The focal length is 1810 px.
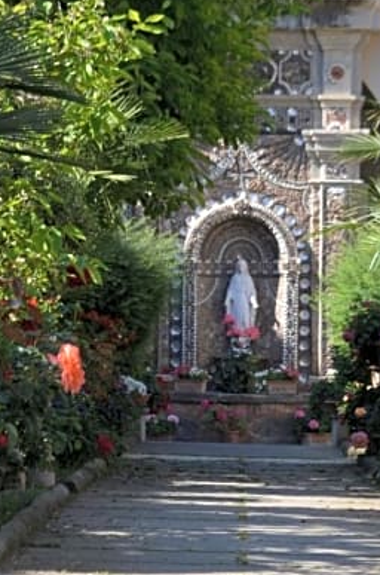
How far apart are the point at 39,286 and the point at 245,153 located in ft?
53.1

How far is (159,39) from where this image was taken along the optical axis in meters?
12.5

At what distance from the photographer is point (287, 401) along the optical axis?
2449 centimetres

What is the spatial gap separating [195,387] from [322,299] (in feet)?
11.9

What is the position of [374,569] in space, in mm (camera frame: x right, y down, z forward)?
(879, 1341, 8606)

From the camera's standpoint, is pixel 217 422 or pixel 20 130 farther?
pixel 217 422

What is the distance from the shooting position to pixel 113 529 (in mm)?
10361

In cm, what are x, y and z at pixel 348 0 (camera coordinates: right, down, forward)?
(217, -394, 2487)

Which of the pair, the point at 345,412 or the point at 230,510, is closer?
the point at 230,510

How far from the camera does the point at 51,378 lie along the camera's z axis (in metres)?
9.70

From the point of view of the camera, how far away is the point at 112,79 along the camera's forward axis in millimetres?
9748

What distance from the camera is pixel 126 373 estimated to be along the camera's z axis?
17.7 metres

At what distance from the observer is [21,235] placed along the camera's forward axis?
900 cm

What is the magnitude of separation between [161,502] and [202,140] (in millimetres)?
2685

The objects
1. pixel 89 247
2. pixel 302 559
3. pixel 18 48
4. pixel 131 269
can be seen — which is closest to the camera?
pixel 18 48

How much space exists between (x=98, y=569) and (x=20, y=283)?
1.37 metres

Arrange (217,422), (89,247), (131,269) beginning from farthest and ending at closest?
1. (217,422)
2. (131,269)
3. (89,247)

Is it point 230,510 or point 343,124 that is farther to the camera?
point 343,124

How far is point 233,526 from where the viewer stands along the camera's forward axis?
35.6 feet

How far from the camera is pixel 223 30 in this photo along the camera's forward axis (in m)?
12.6

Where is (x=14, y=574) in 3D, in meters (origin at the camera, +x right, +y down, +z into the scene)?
(-0.78, 1.27, 8.08)

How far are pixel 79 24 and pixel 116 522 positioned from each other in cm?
304

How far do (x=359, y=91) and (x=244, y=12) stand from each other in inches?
489
